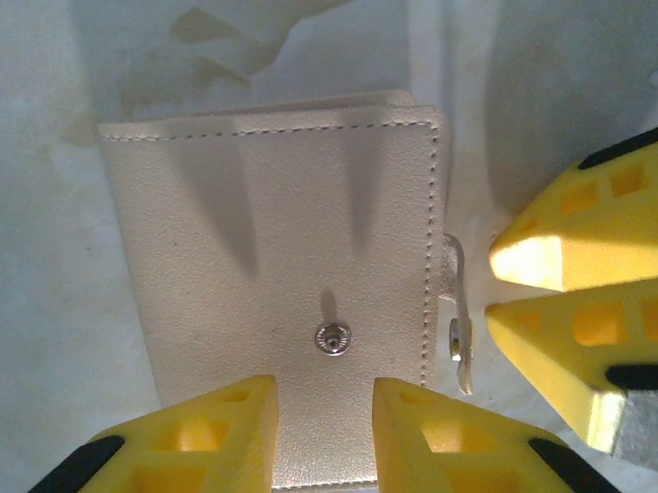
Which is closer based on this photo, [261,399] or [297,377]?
[261,399]

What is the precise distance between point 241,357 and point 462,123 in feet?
0.30

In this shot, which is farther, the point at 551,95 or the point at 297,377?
the point at 551,95

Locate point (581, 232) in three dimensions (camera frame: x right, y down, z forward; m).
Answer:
(0.070, -0.005, 0.108)

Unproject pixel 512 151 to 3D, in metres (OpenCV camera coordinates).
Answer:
(0.059, -0.031, 0.125)

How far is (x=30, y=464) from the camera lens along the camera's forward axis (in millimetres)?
120

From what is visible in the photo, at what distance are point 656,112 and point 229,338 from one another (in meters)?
0.15

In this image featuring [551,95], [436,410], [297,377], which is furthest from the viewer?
[551,95]

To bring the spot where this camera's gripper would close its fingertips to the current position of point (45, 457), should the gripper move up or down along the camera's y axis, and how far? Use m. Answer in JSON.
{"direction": "down", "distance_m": 0.028}

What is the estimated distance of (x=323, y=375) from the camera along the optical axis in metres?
0.10

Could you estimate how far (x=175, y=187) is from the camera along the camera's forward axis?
0.08 metres

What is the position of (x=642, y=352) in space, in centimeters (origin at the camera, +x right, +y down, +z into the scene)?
(6.2, 2.0, 7.8)

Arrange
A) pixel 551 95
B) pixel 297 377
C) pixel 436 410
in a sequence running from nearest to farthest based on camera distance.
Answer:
1. pixel 436 410
2. pixel 297 377
3. pixel 551 95

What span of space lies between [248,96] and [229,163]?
30mm

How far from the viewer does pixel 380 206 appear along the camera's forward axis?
88 mm

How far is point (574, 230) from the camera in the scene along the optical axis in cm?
10.9

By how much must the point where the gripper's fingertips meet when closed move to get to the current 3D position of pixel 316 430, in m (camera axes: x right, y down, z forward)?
(-0.002, 0.013, 0.012)

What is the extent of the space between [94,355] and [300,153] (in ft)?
0.28

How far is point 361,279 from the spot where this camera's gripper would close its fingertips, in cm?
2.9

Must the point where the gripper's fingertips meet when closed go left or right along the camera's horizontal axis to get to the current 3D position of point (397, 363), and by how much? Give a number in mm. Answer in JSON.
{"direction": "right", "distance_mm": 18}

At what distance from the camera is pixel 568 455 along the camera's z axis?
0.06 m

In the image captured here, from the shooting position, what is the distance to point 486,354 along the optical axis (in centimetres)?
14.8

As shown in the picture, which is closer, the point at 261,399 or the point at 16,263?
the point at 261,399

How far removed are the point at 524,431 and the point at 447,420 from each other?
0.041 ft

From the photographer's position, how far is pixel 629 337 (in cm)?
8.1

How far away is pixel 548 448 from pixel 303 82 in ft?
0.31

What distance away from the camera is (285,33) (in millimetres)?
100
